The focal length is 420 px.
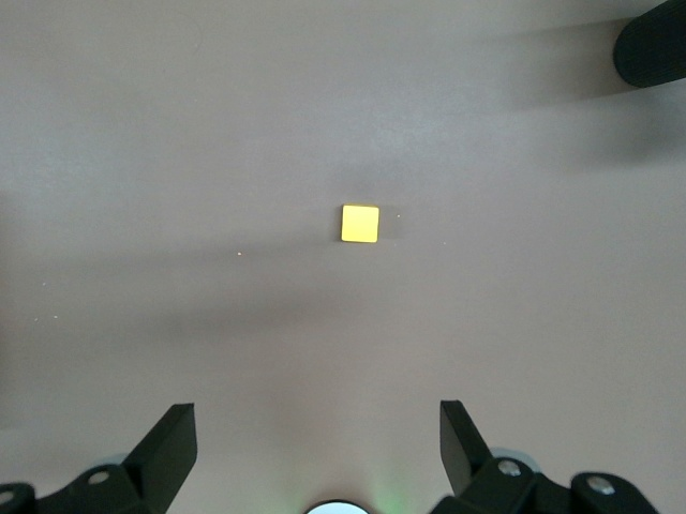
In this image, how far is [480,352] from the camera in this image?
26.18 inches

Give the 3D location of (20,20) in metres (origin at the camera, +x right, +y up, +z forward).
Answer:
(-0.448, 0.329, 0.570)

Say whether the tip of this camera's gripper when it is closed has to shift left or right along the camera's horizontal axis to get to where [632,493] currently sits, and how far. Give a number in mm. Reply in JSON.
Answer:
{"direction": "right", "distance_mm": 76}

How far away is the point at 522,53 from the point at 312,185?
0.349m

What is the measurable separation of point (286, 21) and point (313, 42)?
0.045m

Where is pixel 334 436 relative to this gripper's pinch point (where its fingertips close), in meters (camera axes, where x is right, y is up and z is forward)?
(-0.007, -0.240, 0.533)

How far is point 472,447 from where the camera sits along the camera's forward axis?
0.118 m

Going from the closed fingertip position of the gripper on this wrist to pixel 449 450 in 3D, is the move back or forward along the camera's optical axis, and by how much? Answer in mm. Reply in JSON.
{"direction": "back", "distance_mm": 20}

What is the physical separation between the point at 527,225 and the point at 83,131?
2.203ft

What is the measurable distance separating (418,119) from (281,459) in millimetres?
597

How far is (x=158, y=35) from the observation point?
573mm

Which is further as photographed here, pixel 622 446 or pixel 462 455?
pixel 622 446

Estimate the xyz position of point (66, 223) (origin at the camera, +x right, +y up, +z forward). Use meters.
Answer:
(-0.424, 0.054, 0.626)

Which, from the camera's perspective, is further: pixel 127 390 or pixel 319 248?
pixel 127 390

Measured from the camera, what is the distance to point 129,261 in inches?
25.12

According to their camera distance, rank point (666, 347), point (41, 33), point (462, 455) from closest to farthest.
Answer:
point (462, 455), point (41, 33), point (666, 347)

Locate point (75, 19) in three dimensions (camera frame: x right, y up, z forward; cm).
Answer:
(-37.4, 33.1, 56.9)

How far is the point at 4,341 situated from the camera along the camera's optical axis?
665 mm

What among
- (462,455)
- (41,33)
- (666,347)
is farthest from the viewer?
(666,347)

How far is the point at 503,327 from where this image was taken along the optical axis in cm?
65.6

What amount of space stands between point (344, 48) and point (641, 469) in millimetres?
840

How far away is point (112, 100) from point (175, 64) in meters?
0.106

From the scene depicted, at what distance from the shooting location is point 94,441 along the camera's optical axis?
70.2 centimetres

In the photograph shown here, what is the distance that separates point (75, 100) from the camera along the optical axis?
589mm

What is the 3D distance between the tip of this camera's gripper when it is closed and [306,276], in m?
0.482

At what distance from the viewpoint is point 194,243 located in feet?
2.073

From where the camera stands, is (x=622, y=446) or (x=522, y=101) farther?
(x=622, y=446)
